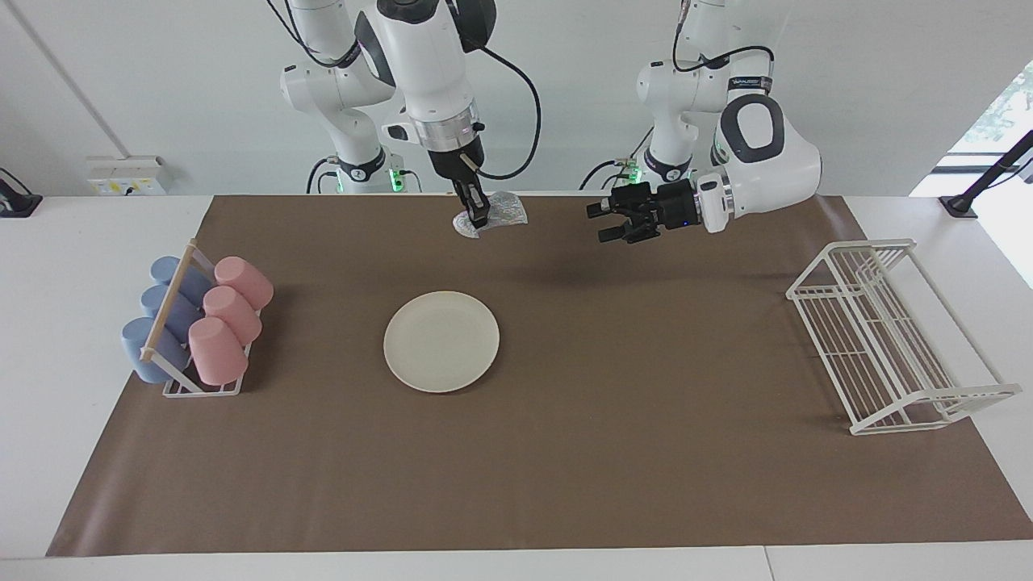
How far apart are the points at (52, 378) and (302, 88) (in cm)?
74.3
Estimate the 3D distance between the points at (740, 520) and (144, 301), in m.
1.068
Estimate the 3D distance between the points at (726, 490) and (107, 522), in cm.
101.1
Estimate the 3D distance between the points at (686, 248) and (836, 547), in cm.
63.5
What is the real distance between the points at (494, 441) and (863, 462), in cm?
65.2
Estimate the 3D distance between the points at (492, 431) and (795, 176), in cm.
63.7
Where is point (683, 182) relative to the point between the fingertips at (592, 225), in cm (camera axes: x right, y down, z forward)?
13.2, -5.8, -6.7
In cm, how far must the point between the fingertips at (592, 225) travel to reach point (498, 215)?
16.6
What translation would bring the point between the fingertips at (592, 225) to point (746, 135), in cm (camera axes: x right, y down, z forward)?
20.6, -11.7, -11.5
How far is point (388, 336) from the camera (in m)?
0.982
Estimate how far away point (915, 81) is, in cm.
174.5
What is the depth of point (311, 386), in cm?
93.8
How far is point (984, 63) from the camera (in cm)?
168.5
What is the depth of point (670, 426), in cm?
90.6
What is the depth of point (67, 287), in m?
1.052
